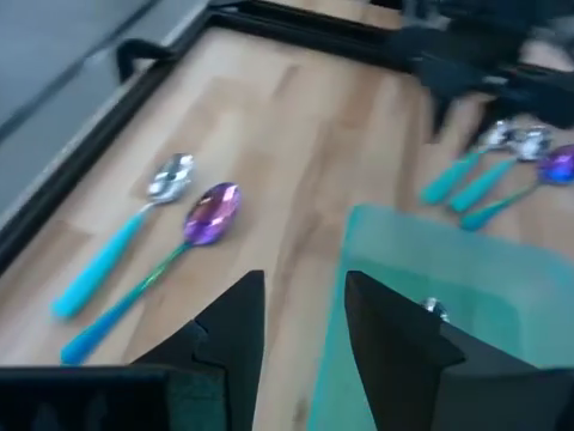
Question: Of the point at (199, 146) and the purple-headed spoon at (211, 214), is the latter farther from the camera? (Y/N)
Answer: N

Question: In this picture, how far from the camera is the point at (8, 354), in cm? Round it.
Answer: 29 centimetres or so.

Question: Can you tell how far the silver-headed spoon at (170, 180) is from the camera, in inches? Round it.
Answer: Somewhere near 15 inches.

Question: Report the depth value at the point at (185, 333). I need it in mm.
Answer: Approximately 68 millimetres.

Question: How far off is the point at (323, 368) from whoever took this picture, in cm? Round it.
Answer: The camera is 31 centimetres from the point at (323, 368).

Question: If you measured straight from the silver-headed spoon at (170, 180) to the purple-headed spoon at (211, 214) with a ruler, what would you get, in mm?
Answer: Straight line: 64 millimetres.

